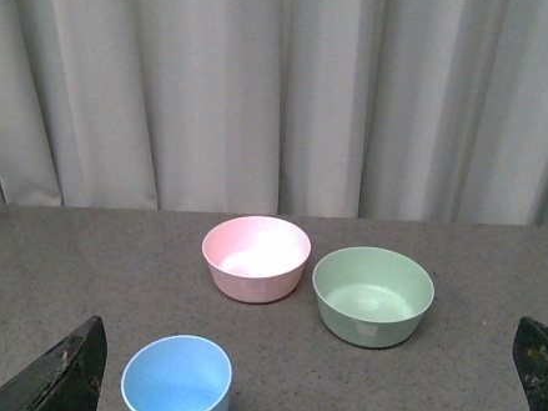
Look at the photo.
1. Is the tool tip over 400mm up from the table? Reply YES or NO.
NO
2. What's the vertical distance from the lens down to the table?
353mm
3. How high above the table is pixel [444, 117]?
143mm
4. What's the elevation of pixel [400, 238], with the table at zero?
0mm
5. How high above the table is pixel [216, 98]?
166mm
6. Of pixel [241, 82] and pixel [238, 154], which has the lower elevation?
Pixel [238, 154]
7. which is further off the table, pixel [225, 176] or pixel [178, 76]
Pixel [178, 76]
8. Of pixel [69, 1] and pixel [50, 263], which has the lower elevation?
Pixel [50, 263]
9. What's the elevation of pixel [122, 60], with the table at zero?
212mm
